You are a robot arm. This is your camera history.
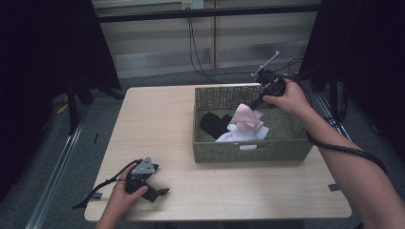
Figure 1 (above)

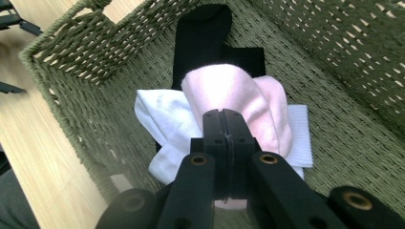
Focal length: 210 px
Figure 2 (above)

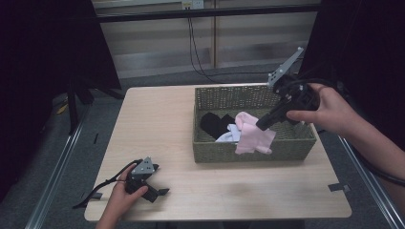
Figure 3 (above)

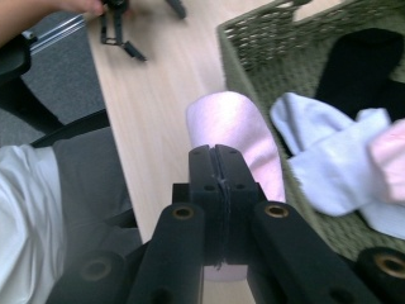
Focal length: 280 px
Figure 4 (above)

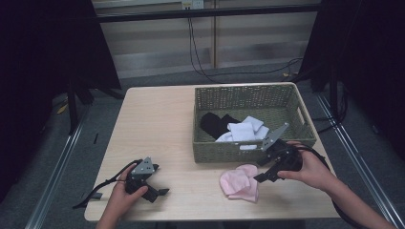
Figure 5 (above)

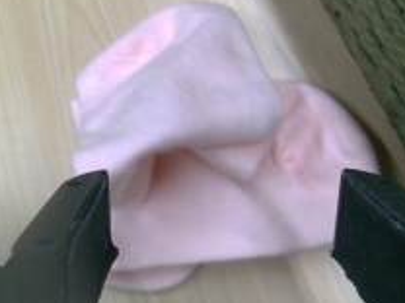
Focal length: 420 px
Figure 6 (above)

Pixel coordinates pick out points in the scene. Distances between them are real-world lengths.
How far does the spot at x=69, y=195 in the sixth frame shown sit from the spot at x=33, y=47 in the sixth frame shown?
roughly 6.1 in
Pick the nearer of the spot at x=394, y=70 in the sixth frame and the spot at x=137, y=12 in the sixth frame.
The spot at x=394, y=70 in the sixth frame is closest.
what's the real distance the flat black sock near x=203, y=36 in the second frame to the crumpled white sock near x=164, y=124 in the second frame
About 4.9 in apart.
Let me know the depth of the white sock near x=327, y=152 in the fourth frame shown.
The camera is 12.6 in from the white sock near x=327, y=152 in the fourth frame shown.
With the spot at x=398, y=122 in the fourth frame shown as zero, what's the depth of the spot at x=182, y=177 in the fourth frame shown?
That's about 3.0 in.
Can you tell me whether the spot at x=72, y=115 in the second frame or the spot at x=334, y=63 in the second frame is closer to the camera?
The spot at x=72, y=115 in the second frame is nearer.
